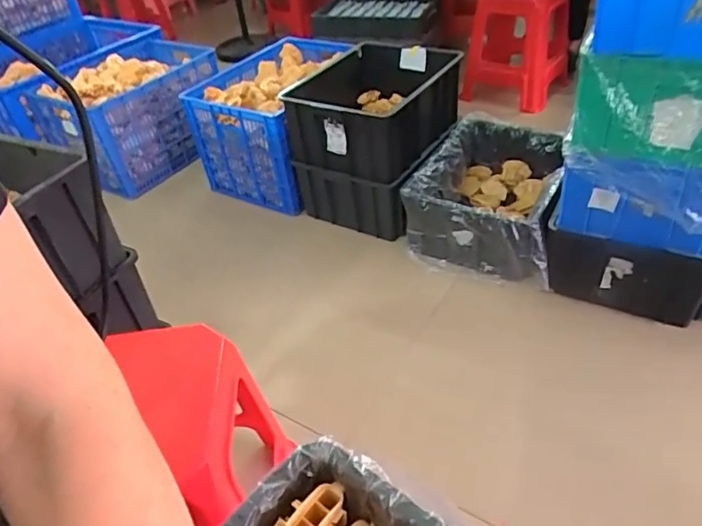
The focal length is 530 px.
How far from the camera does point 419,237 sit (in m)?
1.478

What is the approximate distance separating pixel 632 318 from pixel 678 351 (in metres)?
0.121

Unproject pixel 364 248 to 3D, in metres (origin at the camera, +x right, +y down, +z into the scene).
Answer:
(0.039, -0.043, 1.589)

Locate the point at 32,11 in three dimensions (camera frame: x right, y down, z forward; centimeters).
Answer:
(-143.6, -113.6, 237.1)

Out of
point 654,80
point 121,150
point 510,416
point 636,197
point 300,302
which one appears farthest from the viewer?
point 121,150

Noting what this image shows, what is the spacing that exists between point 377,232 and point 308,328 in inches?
13.79

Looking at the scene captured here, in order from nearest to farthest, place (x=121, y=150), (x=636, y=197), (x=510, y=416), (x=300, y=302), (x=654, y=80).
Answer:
(x=654, y=80) < (x=636, y=197) < (x=510, y=416) < (x=300, y=302) < (x=121, y=150)

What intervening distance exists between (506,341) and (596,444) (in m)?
0.316

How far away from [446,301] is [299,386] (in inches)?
19.10

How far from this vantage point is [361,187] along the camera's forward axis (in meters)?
1.477

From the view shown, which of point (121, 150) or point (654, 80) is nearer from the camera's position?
point (654, 80)

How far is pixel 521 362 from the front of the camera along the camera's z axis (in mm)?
1363

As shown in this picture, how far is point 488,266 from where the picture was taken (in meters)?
1.414

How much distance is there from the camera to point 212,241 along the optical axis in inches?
70.84

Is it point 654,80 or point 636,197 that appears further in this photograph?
point 636,197

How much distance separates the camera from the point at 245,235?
178.5 cm

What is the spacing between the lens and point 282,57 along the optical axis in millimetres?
1830

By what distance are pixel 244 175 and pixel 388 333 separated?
0.742m

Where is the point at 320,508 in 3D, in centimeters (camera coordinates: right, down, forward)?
(-2.4, 19.1, 41.0)

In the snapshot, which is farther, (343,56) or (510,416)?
(343,56)

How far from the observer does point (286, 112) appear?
1.494 meters

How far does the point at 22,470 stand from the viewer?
8.99 inches

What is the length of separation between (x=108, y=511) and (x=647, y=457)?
1297mm
